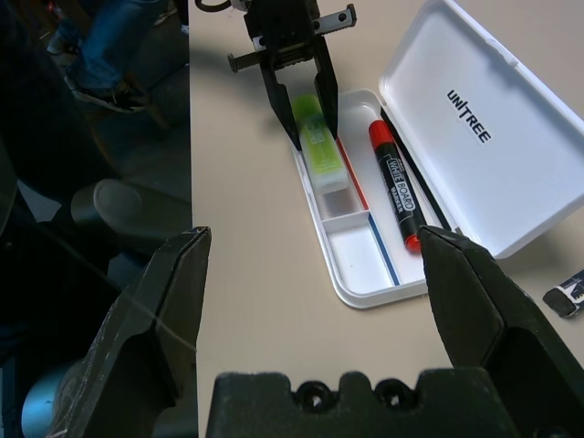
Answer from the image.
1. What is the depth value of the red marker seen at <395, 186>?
261mm
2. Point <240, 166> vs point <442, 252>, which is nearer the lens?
Point <442, 252>
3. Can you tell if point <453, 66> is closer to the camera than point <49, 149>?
Yes
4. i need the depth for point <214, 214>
285mm
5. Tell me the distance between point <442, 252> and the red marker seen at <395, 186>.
164mm
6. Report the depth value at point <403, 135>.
291mm
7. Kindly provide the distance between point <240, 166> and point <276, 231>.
77mm
